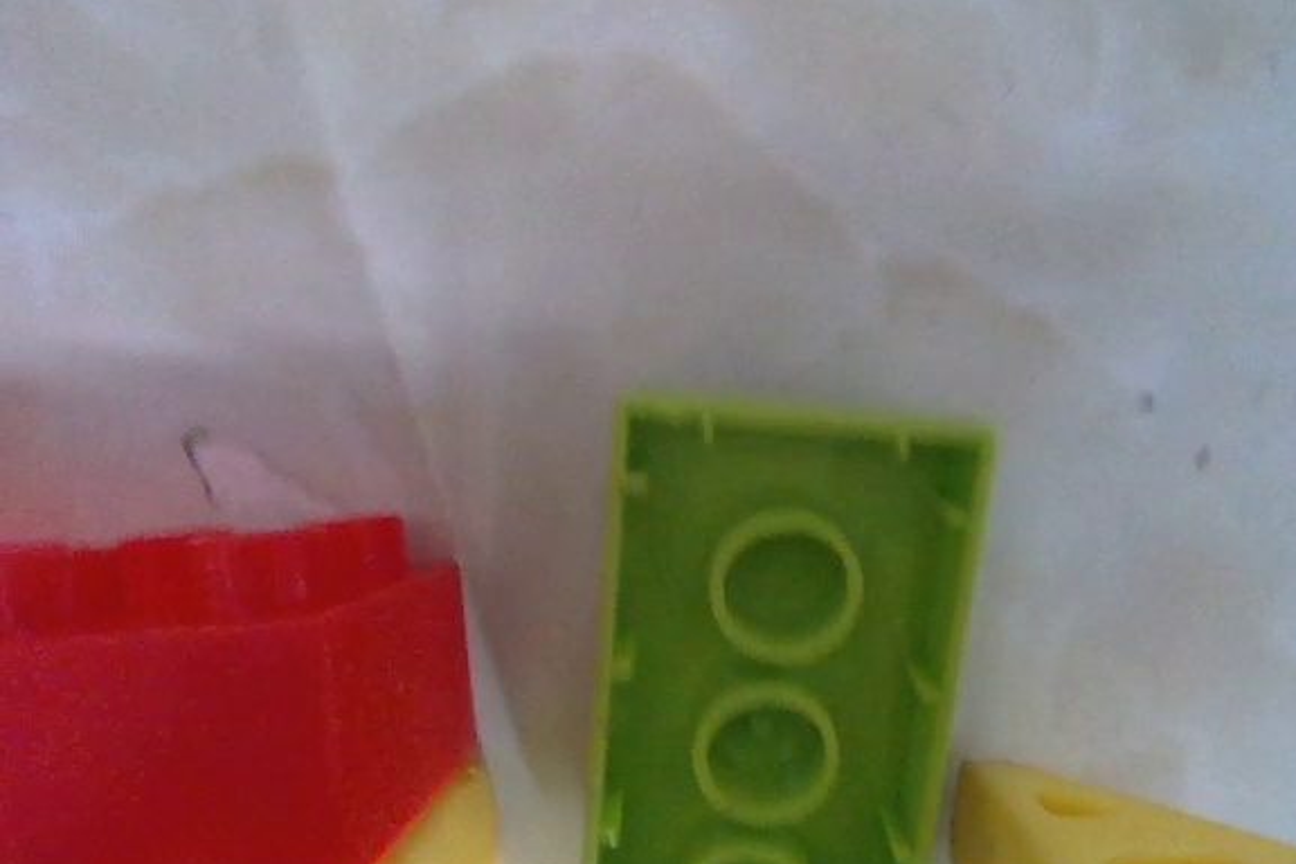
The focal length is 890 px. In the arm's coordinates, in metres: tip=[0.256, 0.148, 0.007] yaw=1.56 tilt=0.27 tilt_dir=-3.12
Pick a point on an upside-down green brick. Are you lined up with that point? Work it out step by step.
Upside-down green brick: at (777, 734)
Going straight down, the gripper lands at: (726, 805)
Offset right in the image ~ 0.005 m
Offset up in the image ~ 0.009 m
Image right, in the arm's axes = (cos(yaw), sin(yaw)) = (cos(1.56), sin(1.56)) = (0.011, 1.000)
Image up, in the arm's axes = (-sin(yaw), cos(yaw)) = (-1.000, 0.011)
Move = offset right * image right + offset up * image up = 0.005 * (0.011, 1.000) + 0.009 * (-1.000, 0.011) = (-0.009, 0.005) m
New position = tip + move = (0.256, 0.148) + (-0.009, 0.005) = (0.247, 0.153) m
Length of the move = sqrt((-0.009)**2 + 0.005**2) = 0.010 m
Lined up (within 0.02 m)? 0.010 < 0.02, so yes
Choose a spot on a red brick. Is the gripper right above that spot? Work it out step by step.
Red brick: at (214, 698)
Going straight down, the gripper lands at: (726, 805)
Offset right in the image ~ -0.033 m
Offset up in the image ~ 0.027 m
Image right, in the arm's axes = (cos(yaw), sin(yaw)) = (cos(1.56), sin(1.56)) = (0.011, 1.000)
Image up, in the arm's axes = (-sin(yaw), cos(yaw)) = (-1.000, 0.011)
Move = offset right * image right + offset up * image up = -0.033 * (0.011, 1.000) + 0.027 * (-1.000, 0.011) = (-0.027, -0.033) m
New position = tip + move = (0.256, 0.148) + (-0.027, -0.033) = (0.229, 0.115) m
Length of the move = sqrt((-0.027)**2 + (-0.033)**2) = 0.043 m
Lined up (within 0.02 m)? 0.043 >= 0.02, so no
